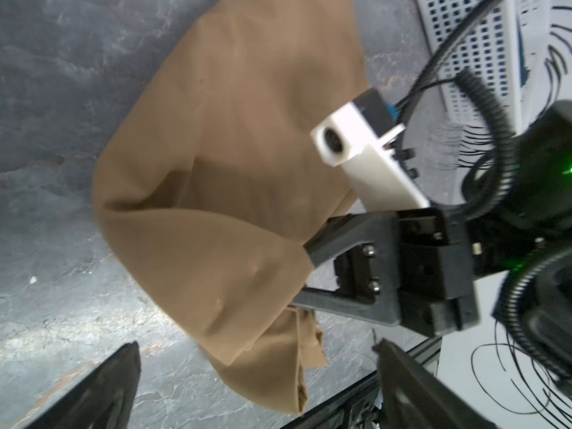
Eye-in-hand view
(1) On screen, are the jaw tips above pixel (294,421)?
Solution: yes
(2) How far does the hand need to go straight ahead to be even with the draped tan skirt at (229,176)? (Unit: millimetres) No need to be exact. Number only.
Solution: 116
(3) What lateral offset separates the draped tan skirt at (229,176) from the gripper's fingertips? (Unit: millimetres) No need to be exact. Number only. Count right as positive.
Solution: -20
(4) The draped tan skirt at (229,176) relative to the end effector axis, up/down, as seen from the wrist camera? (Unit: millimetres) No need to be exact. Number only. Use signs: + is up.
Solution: 22
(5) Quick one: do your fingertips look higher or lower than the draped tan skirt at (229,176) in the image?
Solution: lower
